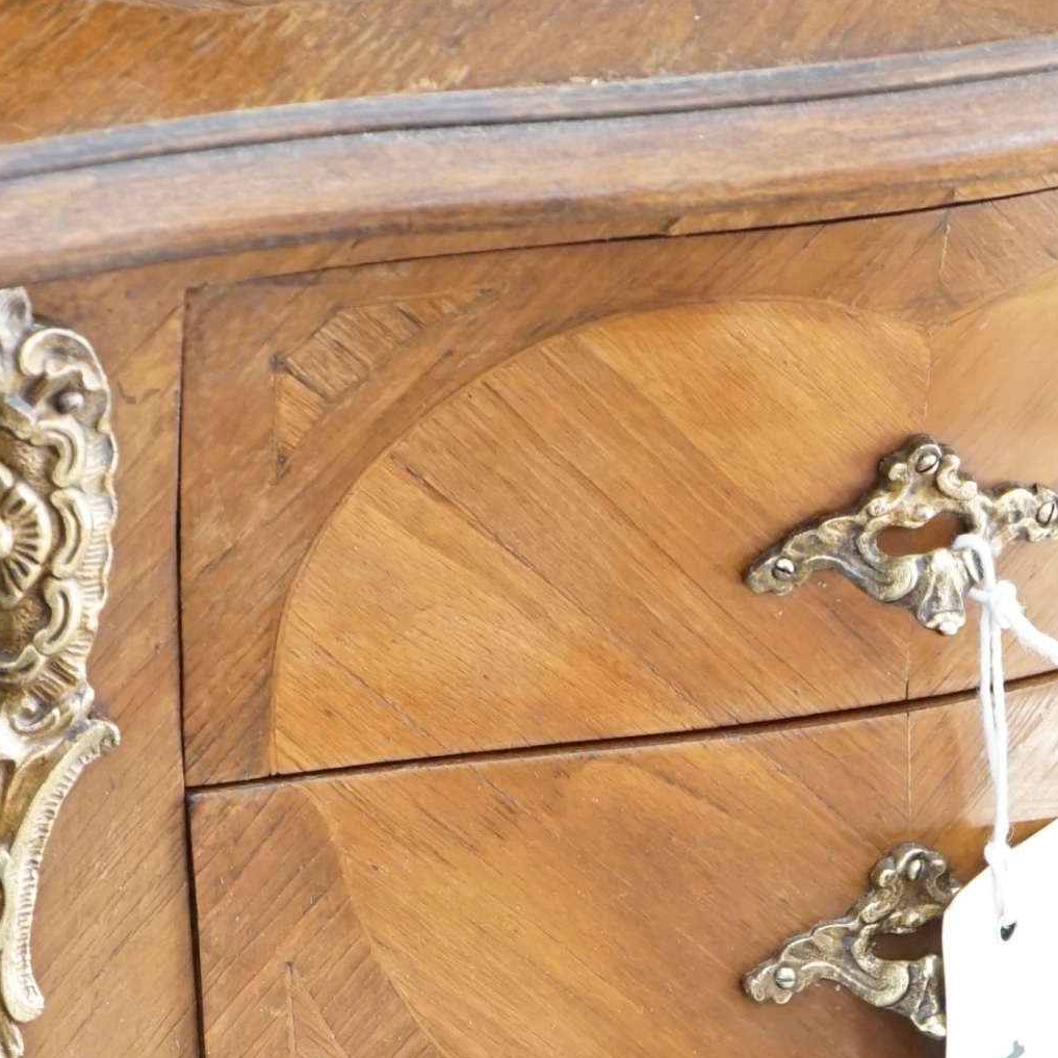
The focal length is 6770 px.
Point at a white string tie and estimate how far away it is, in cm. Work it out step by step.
Location: (989, 673)
Edge pixels: (989, 537), (998, 899)
Apparent span = sqrt((998 - 989)**2 + (899 - 537)**2) = 362 px
Real span ~ 6.6 cm
Depth = focal length * real span / apparent span = 6770 * 6.6 / 362 = 123.4 cm
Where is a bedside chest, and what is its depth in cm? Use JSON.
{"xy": [605, 570], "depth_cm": 121.5}
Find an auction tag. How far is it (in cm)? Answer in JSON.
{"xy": [1010, 1043], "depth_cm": 127.3}
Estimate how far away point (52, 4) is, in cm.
117.1
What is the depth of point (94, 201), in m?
1.126
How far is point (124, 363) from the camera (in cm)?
116.2
